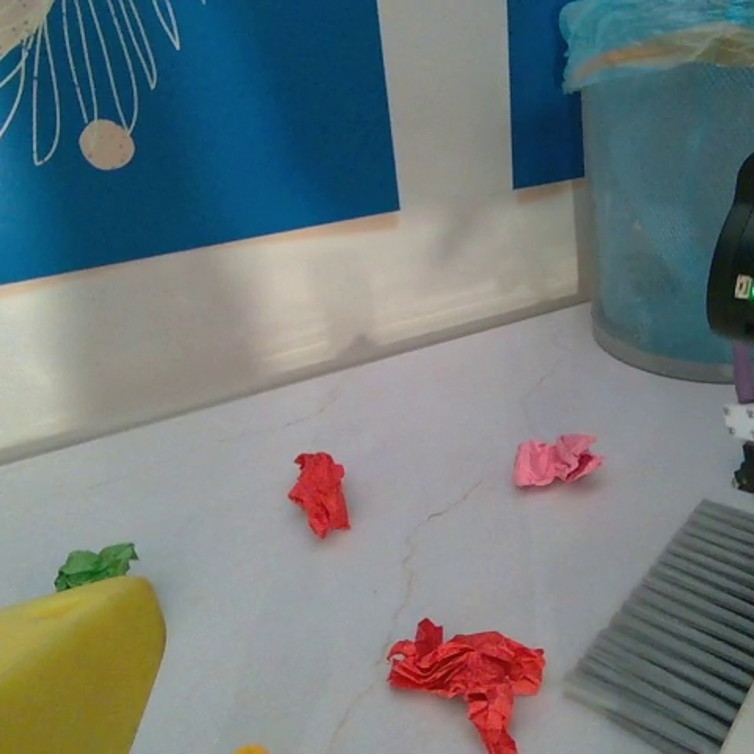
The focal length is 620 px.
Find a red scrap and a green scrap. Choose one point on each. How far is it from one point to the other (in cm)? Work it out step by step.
Red scrap: at (484, 668), depth ≈ 26.7 cm
Green scrap: at (87, 566), depth ≈ 32.5 cm
Offset in the image plane ≈ 21.0 cm
Depth offset = 32.5 − 26.7 = 5.8 cm
Straight-line distance = √(offset in the image plane² + depth offset²) = √(21.0² + 5.8²) = 21.8 cm
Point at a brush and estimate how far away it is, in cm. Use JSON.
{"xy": [669, 671], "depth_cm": 28.3}
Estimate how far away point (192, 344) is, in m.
0.545
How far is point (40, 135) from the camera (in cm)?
43.9
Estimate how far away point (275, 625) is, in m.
0.321
